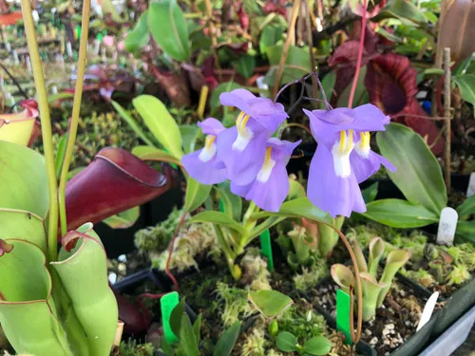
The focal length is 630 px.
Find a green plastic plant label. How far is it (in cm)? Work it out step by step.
Pixel: (343, 315)
Edges: (340, 290), (347, 343)
Apparent size = √((347 − 340)² + (343 − 290)²) = 53 px
Physical size ≈ 2.6 cm
Distance = focal length × physical size ÷ apparent size = 630 × 2.6 ÷ 53 = 30.9 cm
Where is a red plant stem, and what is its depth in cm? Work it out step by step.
Pixel: (171, 252)
Edges: (175, 290), (184, 212)
Apparent size = √((184 − 175)² + (290 − 212)²) = 79 px
Physical size ≈ 4.1 cm
Distance = focal length × physical size ÷ apparent size = 630 × 4.1 ÷ 79 = 32.7 cm
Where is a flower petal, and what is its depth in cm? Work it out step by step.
Pixel: (332, 187)
Edges: (313, 159), (351, 214)
Apparent size = √((351 − 313)² + (214 − 159)²) = 67 px
Physical size ≈ 2.7 cm
Distance = focal length × physical size ÷ apparent size = 630 × 2.7 ÷ 67 = 25.4 cm
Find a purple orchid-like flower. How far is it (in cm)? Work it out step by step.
Pixel: (344, 157)
Edges: (332, 215), (354, 108)
Apparent size = √((354 − 332)² + (215 − 108)²) = 109 px
Physical size ≈ 4.4 cm
Distance = focal length × physical size ÷ apparent size = 630 × 4.4 ÷ 109 = 25.4 cm
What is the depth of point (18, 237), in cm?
25.6
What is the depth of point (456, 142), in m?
0.463
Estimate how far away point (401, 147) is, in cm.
37.1
